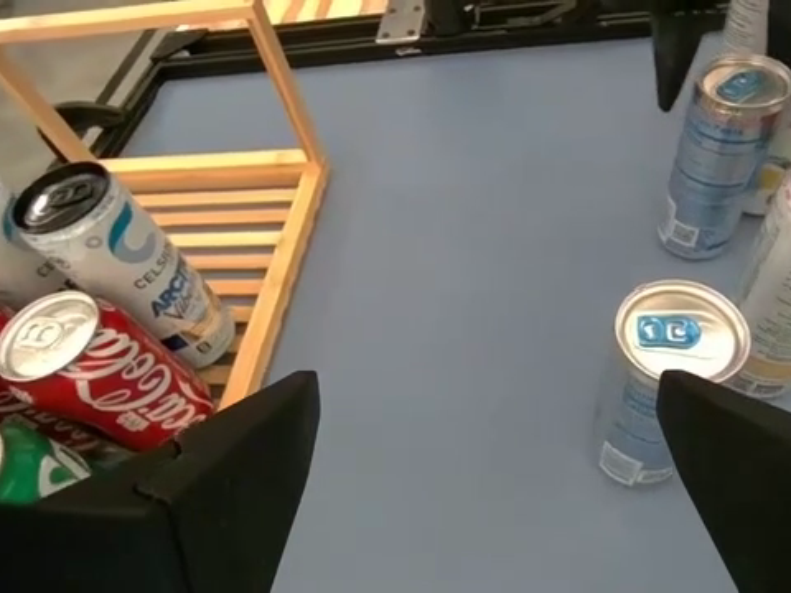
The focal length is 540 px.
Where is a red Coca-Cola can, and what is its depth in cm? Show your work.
Position in the image: (81, 363)
Edges: (75, 420), (137, 327)
Apparent span = √((137 - 75)² + (420 - 327)²) = 112 px
Real span ≈ 5.7 cm
Distance = focal length × real span / apparent span = 540 × 5.7 / 112 = 27.5 cm
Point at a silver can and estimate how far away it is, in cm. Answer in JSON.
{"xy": [683, 331], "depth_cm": 21.9}
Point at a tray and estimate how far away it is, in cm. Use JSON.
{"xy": [261, 182], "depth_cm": 50.6}
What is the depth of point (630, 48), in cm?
55.6
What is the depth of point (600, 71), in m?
0.542
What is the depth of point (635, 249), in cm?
40.8
